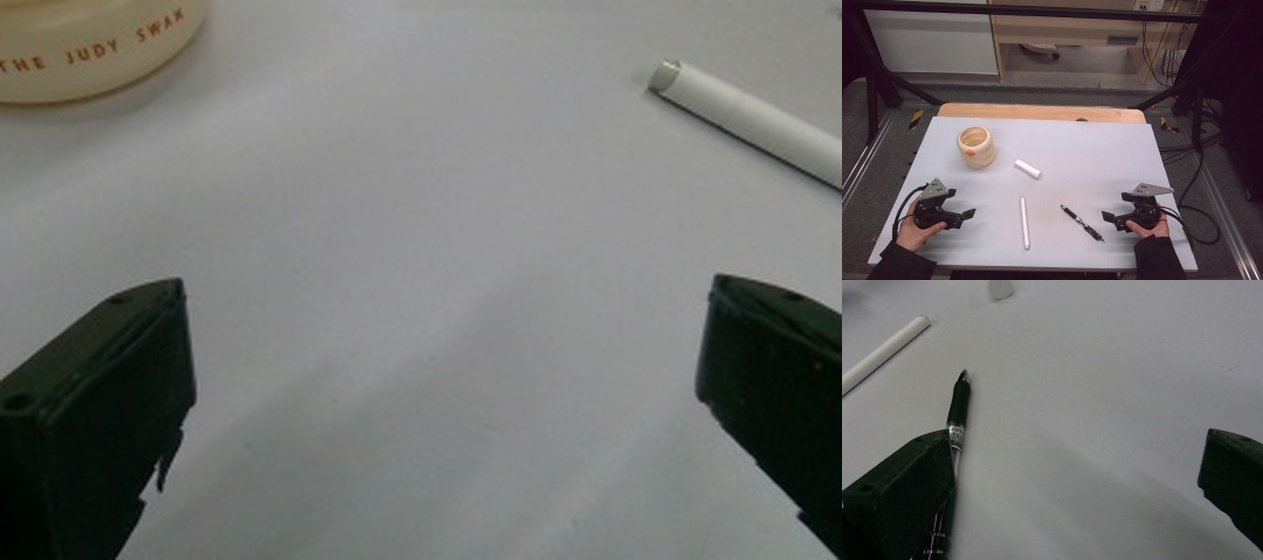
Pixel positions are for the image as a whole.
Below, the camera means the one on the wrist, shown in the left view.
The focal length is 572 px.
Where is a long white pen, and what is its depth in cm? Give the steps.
Pixel: (798, 143)
Edge pixels: (793, 165), (813, 125)
Size in pixels = sqrt((813 - 793)**2 + (165 - 125)**2) = 45 px
Actual size ~ 1.3 cm
Depth = focal length * actual size / size in pixels = 572 * 1.3 / 45 = 16.5 cm
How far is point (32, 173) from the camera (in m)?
0.162
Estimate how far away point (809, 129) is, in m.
0.181
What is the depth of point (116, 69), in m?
0.166
